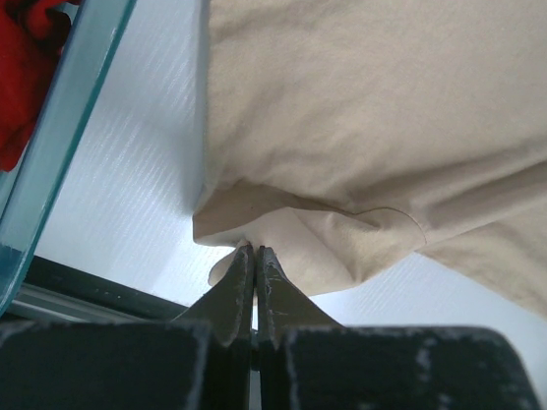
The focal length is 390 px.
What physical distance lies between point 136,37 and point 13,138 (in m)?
0.083

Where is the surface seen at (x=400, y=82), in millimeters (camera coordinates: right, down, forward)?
(79, -77, 242)

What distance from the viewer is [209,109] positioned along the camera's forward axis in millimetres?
222

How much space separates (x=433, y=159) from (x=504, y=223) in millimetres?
93

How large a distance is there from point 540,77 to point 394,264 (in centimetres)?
16.8

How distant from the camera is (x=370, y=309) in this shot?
0.328 metres

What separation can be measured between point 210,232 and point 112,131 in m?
0.082

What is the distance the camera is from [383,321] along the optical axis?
339 mm

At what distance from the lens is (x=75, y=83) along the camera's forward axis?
127mm

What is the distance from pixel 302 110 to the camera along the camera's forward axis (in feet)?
0.765

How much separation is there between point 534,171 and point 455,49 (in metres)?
0.123

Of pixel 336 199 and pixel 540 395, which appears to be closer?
pixel 336 199

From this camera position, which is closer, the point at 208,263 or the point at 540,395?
the point at 208,263

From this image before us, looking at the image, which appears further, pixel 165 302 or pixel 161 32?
pixel 165 302

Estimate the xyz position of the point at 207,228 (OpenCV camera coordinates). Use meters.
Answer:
(-0.042, 0.015, 0.240)

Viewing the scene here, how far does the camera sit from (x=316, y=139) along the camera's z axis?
0.243m

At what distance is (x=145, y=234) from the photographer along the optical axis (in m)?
0.246

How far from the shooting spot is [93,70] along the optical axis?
5.02 inches

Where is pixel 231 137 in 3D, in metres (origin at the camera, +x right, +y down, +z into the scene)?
(-0.025, -0.040, 0.229)

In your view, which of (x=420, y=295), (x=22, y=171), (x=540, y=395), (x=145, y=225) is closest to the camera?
(x=22, y=171)

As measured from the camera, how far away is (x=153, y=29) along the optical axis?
0.652 ft

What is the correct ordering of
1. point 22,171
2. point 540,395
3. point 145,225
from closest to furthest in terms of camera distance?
point 22,171 < point 145,225 < point 540,395

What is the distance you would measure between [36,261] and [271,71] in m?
0.186
